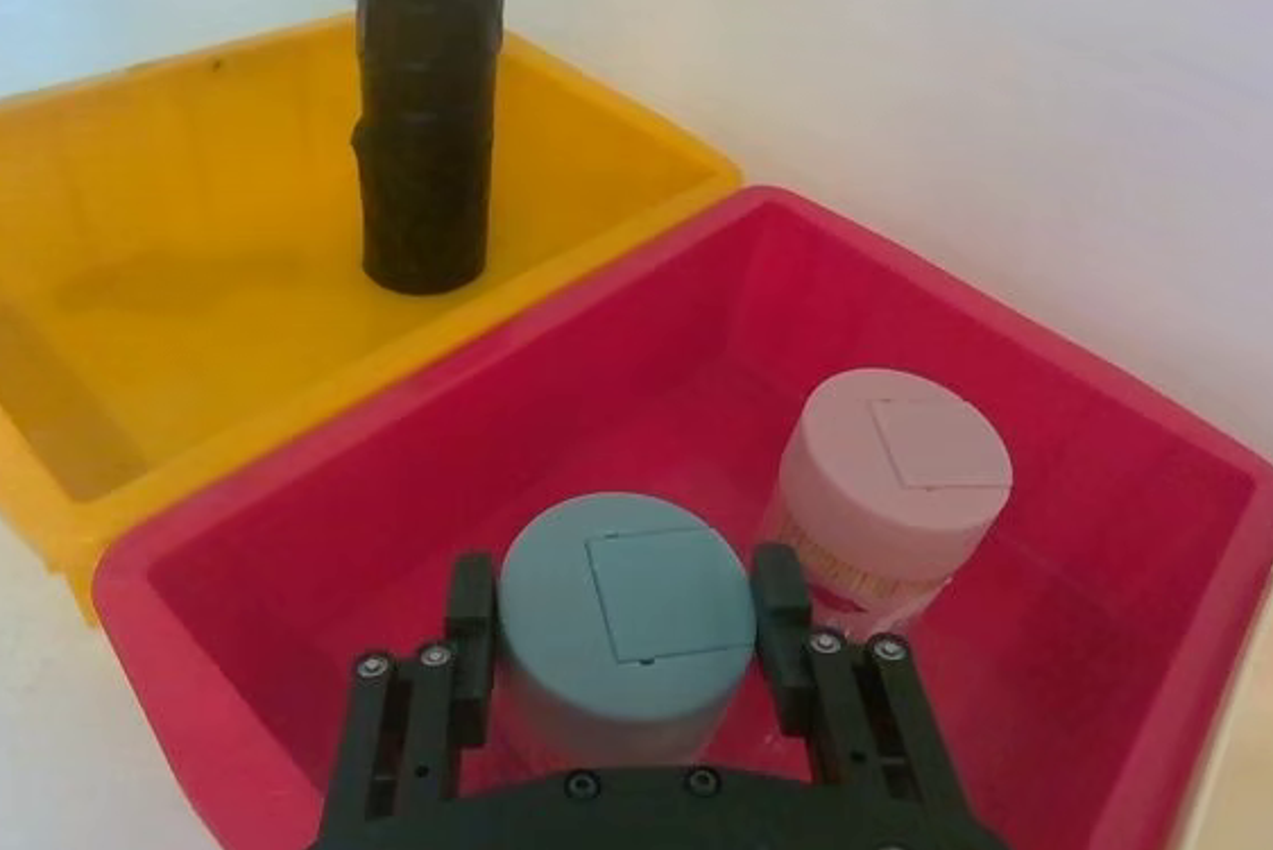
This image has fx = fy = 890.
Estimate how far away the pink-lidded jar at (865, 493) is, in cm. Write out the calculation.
Physical size ≈ 4.6 cm
Endpoints: (789, 443), (966, 561)
Size in pixels = √((966 − 789)² + (561 − 443)²) = 213 px
Depth = focal length × physical size ÷ size in pixels = 890 × 4.6 ÷ 213 = 19.2 cm
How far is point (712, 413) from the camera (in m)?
0.306
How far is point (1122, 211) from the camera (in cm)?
28.3
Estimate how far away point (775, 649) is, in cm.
15.4
